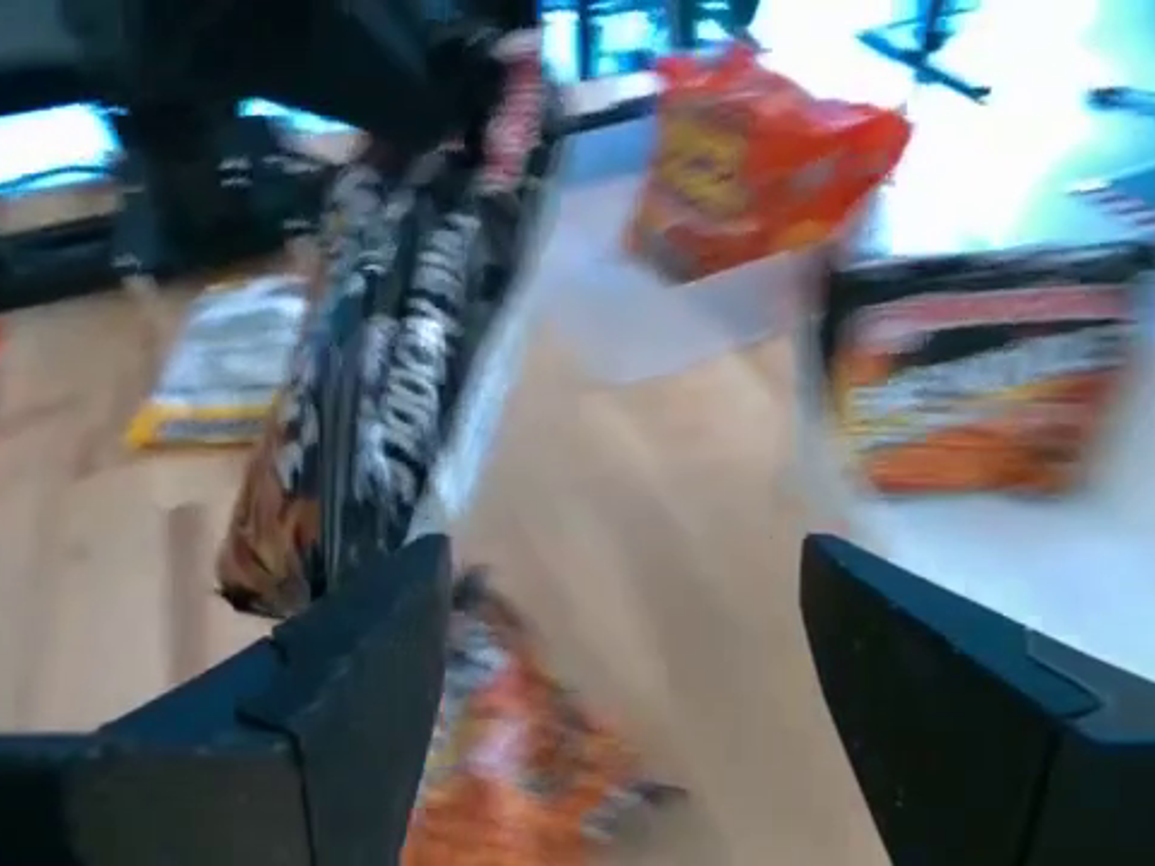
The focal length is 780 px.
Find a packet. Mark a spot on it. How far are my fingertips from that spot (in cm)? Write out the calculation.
Where the fingertips would meet: at (633, 567), depth ≈ 10.9 cm
Packet: at (978, 345), depth ≈ 31.0 cm
Ahead = object depth − fingertip depth = 31.0 − 10.9 = 20.1 cm
Right of the fingertips ≈ 15.7 cm
Down from the fingertips ≈ -5.4 cm
Straight-line distance = √(ahead² + right² + down²) = √(20.1² + 15.7² + (-5.4)²) = 26.1 cm
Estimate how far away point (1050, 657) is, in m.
0.070
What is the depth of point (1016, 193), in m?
2.235
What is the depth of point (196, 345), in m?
0.417
